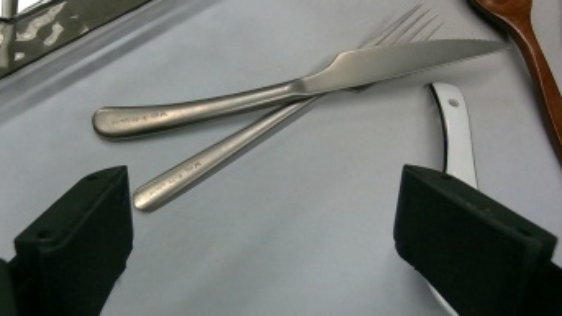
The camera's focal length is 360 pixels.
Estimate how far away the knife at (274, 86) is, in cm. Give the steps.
True span ~ 21.7 cm
Edge pixels: (94, 128), (480, 39)
Span in the image = sqrt((480 - 94)**2 + (128 - 39)**2) = 396 px
Depth = focal length * true span / span in the image = 360 * 21.7 / 396 = 19.7 cm
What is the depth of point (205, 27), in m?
0.218
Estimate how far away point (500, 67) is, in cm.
21.7
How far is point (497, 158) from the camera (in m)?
0.195
